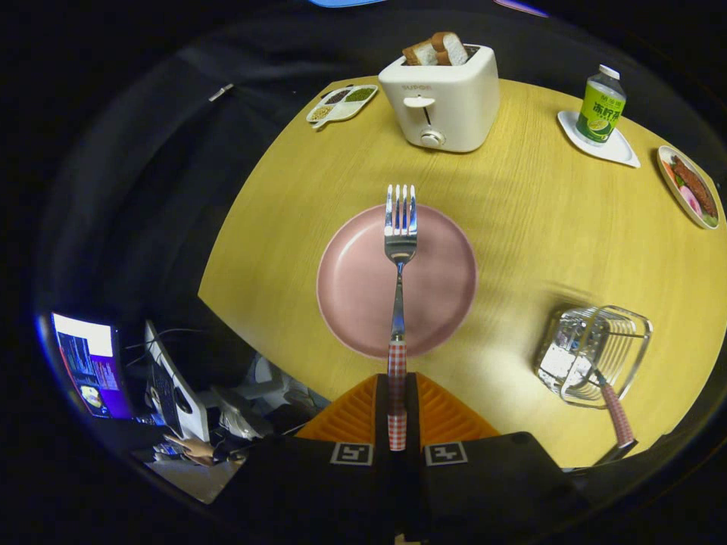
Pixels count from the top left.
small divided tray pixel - <341, 103>
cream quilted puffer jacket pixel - no cream quilted puffer jacket visible
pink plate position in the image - <365, 280>
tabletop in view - yes
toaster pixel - <444, 103>
